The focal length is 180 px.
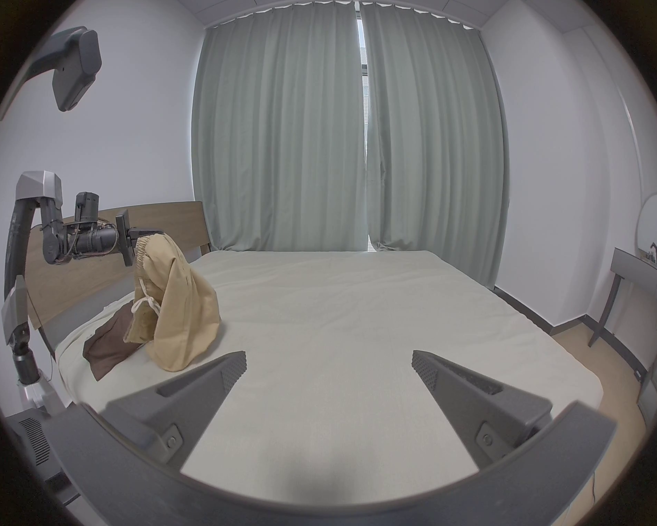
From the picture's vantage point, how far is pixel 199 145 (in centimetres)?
117.6

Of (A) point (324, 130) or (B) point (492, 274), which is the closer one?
(A) point (324, 130)

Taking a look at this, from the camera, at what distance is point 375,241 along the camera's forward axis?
1.453 m

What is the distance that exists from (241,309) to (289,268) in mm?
471

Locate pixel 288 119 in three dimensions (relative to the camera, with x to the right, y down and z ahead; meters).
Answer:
(-0.310, -1.118, 1.161)

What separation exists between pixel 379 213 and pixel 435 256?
560 mm

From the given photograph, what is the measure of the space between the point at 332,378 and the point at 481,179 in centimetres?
179.3

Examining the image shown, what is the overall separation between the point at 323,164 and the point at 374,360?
52.18 inches

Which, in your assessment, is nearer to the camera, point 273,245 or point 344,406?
point 344,406

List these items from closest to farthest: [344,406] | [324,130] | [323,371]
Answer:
[344,406], [323,371], [324,130]

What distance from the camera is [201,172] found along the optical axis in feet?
4.128

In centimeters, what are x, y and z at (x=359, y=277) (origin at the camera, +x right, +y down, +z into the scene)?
(16.1, 7.4, 92.4)

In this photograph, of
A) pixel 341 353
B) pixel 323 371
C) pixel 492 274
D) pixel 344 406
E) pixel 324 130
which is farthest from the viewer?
pixel 492 274

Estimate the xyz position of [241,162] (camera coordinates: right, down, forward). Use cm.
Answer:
(-71.5, -82.5, 127.8)

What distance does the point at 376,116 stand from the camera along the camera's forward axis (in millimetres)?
1097

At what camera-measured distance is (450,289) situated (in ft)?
2.477

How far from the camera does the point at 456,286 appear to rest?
2.587 feet

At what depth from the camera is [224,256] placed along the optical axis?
1.331 metres

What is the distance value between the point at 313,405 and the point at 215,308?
1.228 feet

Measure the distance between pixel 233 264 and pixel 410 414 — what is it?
1237 mm

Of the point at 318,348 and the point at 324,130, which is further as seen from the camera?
the point at 324,130

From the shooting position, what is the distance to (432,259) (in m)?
1.205

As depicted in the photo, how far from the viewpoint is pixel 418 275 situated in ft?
3.055
